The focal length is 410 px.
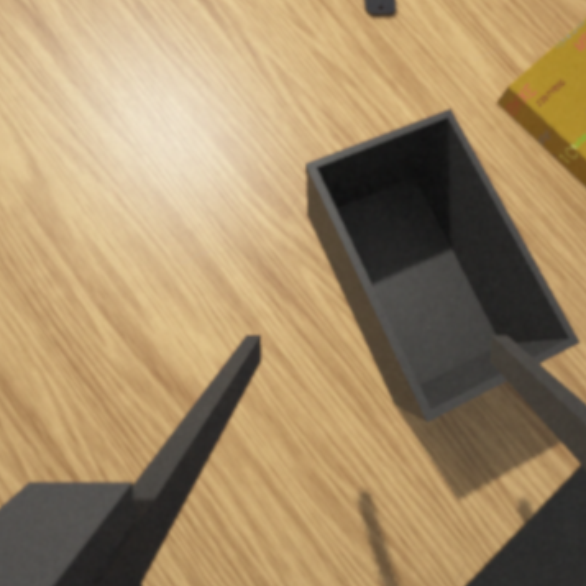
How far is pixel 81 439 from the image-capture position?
0.260 meters

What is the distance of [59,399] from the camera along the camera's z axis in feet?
0.866

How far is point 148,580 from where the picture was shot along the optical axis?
0.245 metres

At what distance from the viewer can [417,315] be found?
10.08 inches

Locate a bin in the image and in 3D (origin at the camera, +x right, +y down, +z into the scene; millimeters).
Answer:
(430, 263), at (95, -20, 261)

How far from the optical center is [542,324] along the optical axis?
19.5 cm

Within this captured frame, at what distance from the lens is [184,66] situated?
0.297 m

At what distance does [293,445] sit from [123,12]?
32.7 cm

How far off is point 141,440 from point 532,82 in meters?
0.347

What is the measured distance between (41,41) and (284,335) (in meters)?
0.271

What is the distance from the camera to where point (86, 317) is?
27.1cm

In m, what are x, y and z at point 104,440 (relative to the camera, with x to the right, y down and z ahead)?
(-0.106, 0.084, 0.259)

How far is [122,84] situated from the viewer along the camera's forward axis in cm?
29.7

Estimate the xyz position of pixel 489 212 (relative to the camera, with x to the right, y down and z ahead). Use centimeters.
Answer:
(10.5, -4.3, 19.9)
